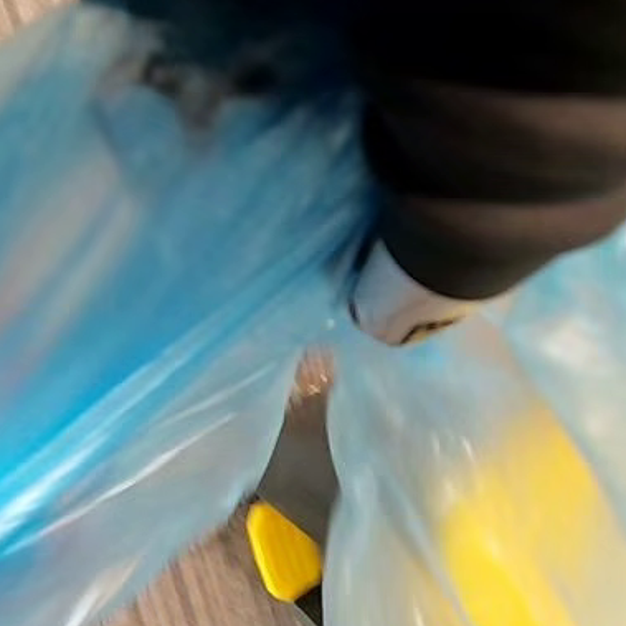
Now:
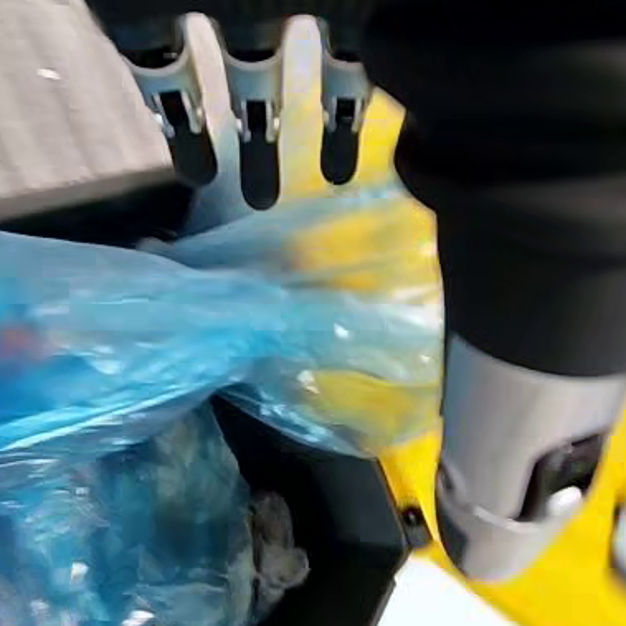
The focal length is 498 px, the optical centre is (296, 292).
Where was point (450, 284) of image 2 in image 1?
on the gripper
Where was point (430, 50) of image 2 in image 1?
on the gripper
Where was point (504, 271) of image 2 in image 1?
on the gripper
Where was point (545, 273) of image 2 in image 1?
on the gripper
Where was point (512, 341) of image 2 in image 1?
on the gripper
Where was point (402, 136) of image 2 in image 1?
on the gripper
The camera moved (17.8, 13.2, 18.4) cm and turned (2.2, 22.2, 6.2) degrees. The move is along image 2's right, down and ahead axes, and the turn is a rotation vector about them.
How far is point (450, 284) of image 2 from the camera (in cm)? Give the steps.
Same point in image 1: it moves with the camera, so can't triangulate
Estimated depth ~ 7.9 cm
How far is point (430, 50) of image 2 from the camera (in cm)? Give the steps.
Same point in image 1: it moves with the camera, so can't triangulate
Estimated depth ~ 5.7 cm
